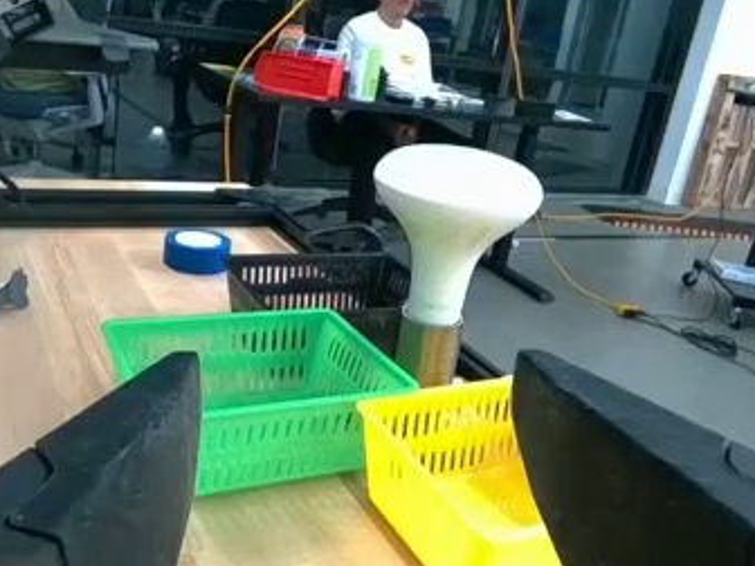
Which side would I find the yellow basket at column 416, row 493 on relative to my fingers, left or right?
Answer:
right
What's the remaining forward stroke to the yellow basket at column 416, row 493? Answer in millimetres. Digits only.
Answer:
183
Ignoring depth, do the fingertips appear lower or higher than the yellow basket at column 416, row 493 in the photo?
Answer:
higher
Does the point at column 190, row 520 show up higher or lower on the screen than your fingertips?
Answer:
lower
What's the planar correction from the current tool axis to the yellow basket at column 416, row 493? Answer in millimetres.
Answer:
42 to the right, 166 down
